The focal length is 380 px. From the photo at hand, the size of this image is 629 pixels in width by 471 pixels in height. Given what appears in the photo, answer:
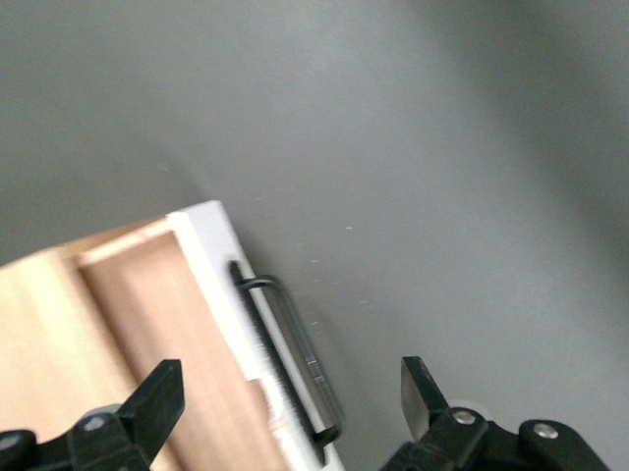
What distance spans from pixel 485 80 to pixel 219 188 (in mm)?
328

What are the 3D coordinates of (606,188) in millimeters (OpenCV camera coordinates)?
(329, -58, 429)

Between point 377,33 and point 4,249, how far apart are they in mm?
551

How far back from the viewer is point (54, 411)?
294 millimetres

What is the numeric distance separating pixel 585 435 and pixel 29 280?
64.9 cm

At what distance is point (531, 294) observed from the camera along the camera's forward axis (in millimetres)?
464

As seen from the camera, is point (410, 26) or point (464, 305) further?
point (464, 305)

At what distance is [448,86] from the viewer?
0.420 m

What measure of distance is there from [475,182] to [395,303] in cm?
17.5

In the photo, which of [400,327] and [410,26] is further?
[400,327]

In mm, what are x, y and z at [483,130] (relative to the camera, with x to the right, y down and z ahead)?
(187, -124, 427)

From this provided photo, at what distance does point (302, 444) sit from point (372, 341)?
198mm

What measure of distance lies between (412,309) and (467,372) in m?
0.114

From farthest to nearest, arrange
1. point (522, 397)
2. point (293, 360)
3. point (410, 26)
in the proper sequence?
point (522, 397)
point (410, 26)
point (293, 360)

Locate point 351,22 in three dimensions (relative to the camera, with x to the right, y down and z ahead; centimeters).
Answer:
(3.7, -23.9, 41.4)

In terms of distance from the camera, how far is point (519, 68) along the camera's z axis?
16.16 inches

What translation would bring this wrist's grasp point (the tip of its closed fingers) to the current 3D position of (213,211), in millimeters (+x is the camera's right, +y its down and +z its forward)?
(-82, -87, 173)

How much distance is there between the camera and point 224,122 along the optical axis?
0.449 meters

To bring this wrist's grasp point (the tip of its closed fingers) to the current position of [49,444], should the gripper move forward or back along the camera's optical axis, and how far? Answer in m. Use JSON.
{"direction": "back", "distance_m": 0.059}

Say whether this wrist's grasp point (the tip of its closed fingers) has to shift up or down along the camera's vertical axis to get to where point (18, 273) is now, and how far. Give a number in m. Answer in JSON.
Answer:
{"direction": "up", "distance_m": 0.038}

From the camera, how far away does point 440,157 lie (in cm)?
43.7

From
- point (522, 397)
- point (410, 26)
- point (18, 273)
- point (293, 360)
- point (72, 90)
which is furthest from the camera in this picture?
point (522, 397)

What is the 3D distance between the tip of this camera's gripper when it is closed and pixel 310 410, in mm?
206

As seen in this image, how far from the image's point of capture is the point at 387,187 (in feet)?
1.476

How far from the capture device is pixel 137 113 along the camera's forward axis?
1.493 feet

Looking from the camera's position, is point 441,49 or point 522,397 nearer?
point 441,49

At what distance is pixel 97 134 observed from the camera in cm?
46.5
